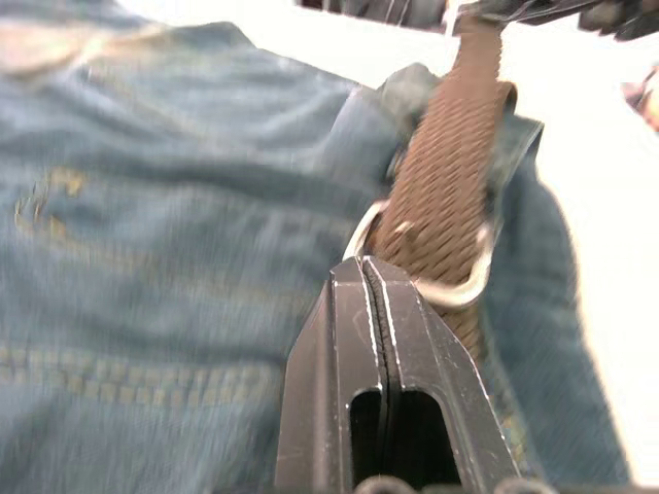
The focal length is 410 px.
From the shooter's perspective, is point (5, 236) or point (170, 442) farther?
point (5, 236)

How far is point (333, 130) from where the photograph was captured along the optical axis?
227mm

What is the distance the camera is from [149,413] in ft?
0.348

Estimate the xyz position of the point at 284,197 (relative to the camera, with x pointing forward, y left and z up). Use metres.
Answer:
(0.170, 0.019, 0.021)

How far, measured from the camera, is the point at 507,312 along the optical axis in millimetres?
146

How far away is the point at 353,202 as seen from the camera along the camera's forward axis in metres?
0.175

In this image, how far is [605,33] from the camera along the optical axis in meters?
0.202

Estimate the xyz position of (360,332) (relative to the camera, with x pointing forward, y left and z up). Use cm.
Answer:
(6.7, -0.5, -1.4)

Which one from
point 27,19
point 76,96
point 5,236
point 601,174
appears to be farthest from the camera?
point 27,19

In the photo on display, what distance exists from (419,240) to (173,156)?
0.122 meters

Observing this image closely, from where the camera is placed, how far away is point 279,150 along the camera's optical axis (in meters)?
0.222

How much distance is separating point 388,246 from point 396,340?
0.163ft

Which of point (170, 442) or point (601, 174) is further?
point (601, 174)

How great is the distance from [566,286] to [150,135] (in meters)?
0.198

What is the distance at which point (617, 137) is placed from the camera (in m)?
0.331

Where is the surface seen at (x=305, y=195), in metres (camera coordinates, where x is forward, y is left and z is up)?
(0.172, 0.011, 0.022)

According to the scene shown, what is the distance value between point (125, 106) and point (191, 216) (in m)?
0.105

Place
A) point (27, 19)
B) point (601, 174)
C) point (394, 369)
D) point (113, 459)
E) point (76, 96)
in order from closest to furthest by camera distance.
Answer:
point (394, 369), point (113, 459), point (76, 96), point (601, 174), point (27, 19)

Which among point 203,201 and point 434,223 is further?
point 203,201

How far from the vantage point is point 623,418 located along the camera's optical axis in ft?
0.431

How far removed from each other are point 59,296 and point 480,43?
0.190 metres

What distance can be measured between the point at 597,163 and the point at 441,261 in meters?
0.248

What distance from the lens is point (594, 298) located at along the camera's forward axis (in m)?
0.175
